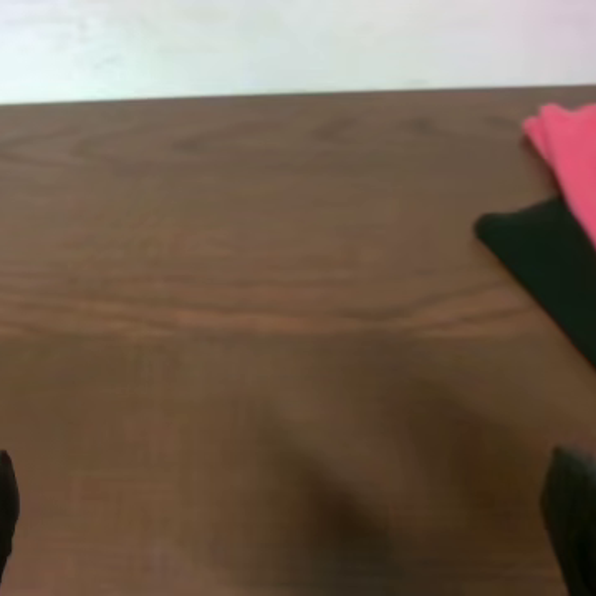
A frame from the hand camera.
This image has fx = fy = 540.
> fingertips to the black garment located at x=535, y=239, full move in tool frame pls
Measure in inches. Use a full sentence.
Move the gripper 7.2 inches to the right, 1.9 inches down and 11.4 inches forward.
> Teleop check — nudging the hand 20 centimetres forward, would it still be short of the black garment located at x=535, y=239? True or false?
true
